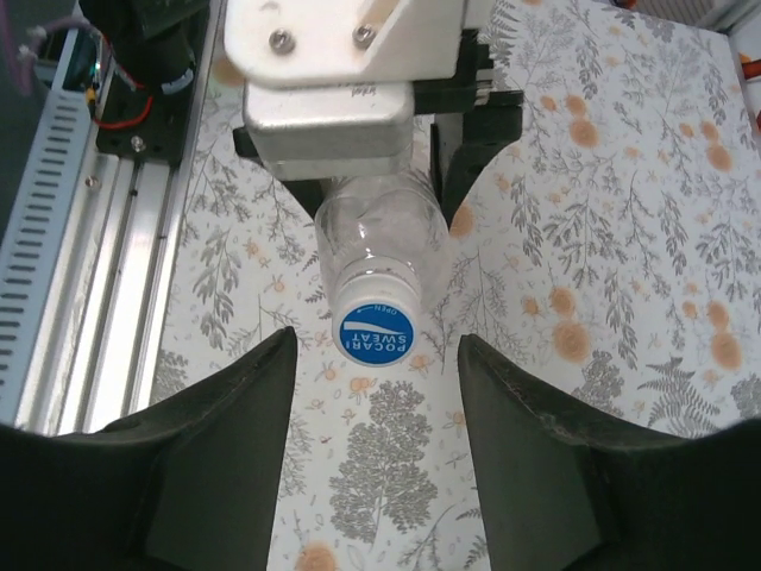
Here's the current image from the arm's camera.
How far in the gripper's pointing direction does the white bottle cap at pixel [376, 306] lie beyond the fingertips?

1.1 cm

